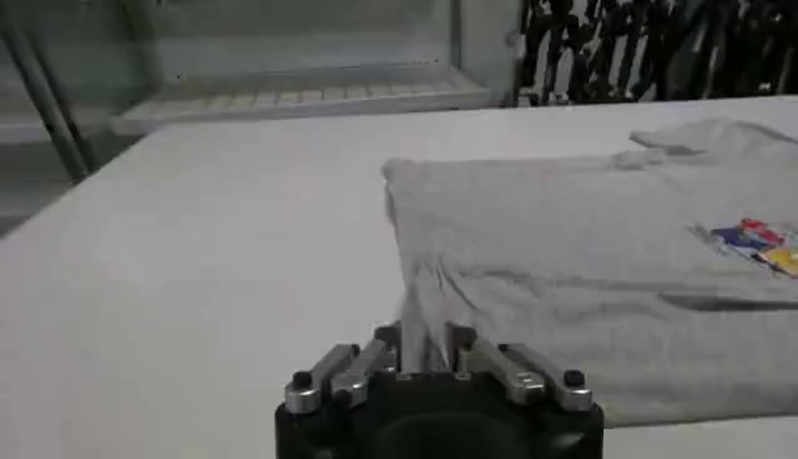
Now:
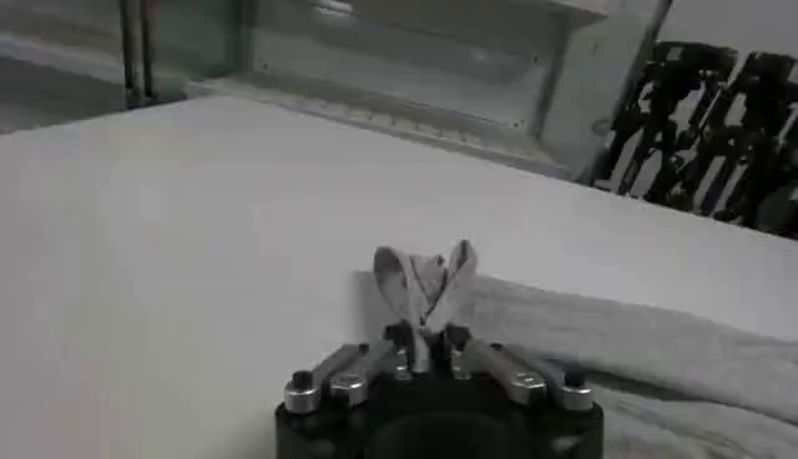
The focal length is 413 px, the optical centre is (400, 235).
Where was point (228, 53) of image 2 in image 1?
[135, 73]
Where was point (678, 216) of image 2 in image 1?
[591, 110]
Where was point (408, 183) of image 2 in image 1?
[359, 159]
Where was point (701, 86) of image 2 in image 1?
out of view
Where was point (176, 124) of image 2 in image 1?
[141, 172]
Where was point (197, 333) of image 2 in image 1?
[256, 330]
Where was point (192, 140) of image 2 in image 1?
[164, 182]
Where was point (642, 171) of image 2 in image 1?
[559, 70]
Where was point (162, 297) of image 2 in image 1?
[218, 315]
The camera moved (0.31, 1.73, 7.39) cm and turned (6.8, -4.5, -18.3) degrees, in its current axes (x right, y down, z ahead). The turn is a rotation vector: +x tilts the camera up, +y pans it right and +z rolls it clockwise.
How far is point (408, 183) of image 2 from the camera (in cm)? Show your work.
Match in image 1: (359, 159)
Lens distortion: small
Corrected for the turn = (359, 159) rotated by (-6.8, 4.5, 18.3) degrees = (409, 204)
Disparity in y = 204 - 183 = 21 px
Pixels from centre = 204 - 235 = -31 px
Depth = (focal length × move down - pixels from centre × move ahead) / disparity = (413 × 1.73 - (-31) × 7.39) / 21 = (714.49 - (-229.09)) / 21 = 943.58 / 21 = 44.9 cm
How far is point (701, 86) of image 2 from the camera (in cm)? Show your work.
Match in image 1: out of view, so can't triangulate
Depth ≈ 96.4 cm
